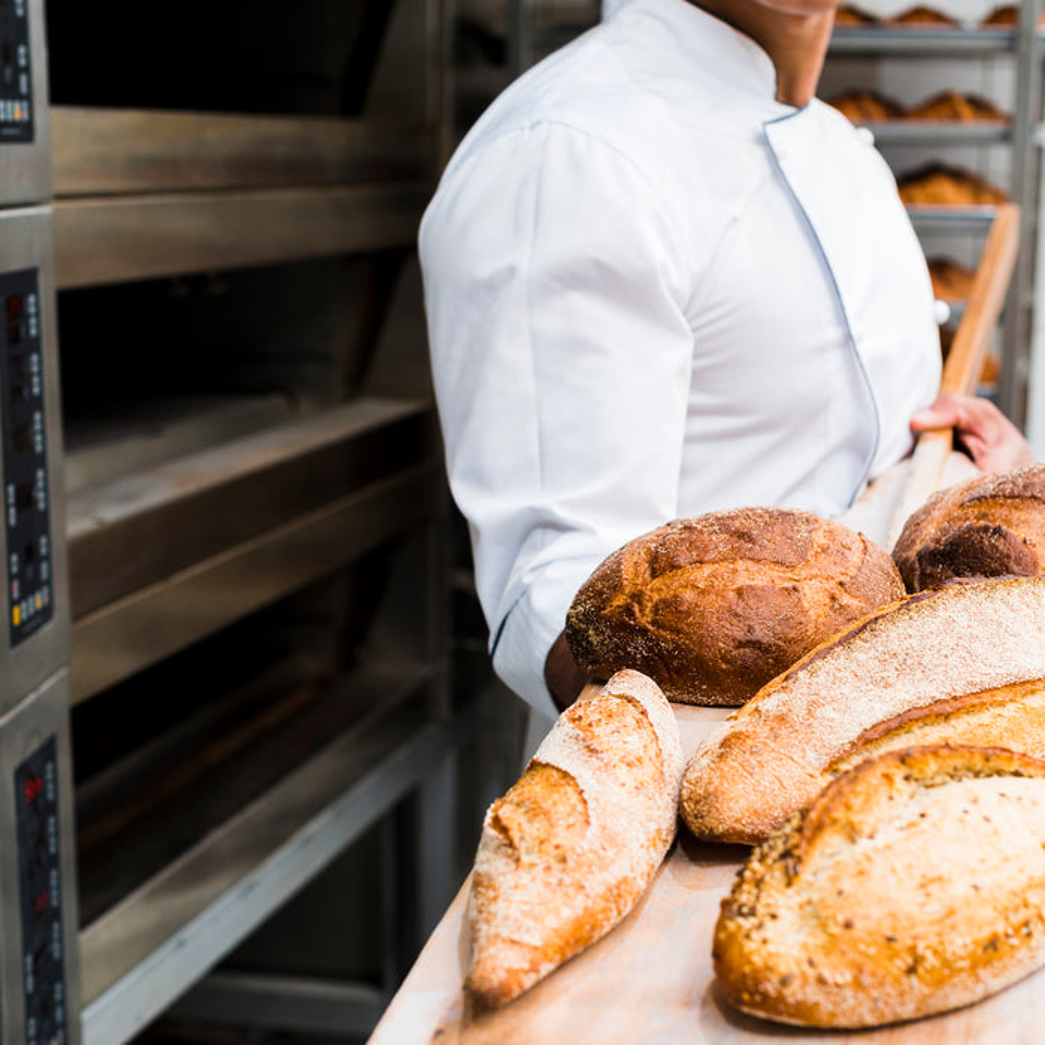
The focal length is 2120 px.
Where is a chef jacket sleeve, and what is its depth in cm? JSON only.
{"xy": [554, 370], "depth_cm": 155.6}
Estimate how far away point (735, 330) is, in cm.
167.1
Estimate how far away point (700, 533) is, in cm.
127.5
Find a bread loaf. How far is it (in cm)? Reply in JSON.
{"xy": [574, 836], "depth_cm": 104.5}
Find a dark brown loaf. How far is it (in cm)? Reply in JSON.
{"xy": [724, 600], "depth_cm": 122.8}
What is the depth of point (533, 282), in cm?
154.8
